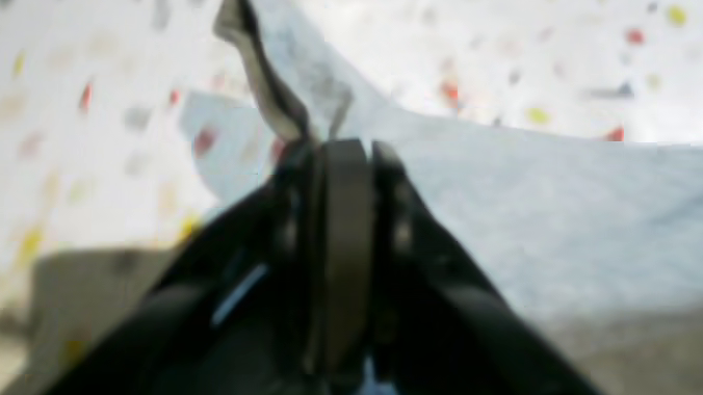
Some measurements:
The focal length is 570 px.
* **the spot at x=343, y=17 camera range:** 241 millimetres.
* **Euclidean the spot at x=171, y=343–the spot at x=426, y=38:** 197 millimetres.
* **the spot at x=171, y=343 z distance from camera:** 70 millimetres.
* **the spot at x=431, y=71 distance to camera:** 232 millimetres.
